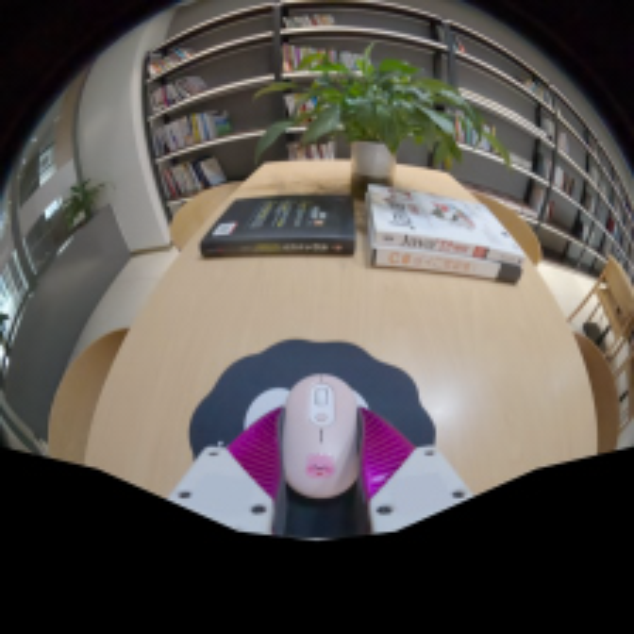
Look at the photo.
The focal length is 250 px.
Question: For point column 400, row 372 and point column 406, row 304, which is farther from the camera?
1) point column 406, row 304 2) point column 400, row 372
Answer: 1

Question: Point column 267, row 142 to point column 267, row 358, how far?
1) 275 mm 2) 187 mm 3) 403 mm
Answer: 3

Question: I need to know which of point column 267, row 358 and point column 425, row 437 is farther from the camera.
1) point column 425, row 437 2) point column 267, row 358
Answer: 2

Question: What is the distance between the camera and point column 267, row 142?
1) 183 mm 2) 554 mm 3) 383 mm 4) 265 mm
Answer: 3

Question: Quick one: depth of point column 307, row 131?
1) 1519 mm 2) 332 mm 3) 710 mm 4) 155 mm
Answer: 2

